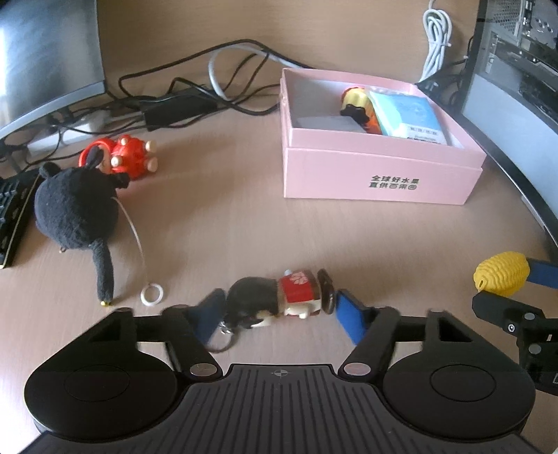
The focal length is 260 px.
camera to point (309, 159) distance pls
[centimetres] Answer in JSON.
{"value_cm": 19.8}

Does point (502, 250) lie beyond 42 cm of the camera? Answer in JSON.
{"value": false}

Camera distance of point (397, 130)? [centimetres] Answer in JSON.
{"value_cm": 23.3}

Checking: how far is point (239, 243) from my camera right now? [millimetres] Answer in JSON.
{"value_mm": 199}

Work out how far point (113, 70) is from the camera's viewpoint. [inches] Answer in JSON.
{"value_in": 12.1}

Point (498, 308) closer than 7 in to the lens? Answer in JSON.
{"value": true}

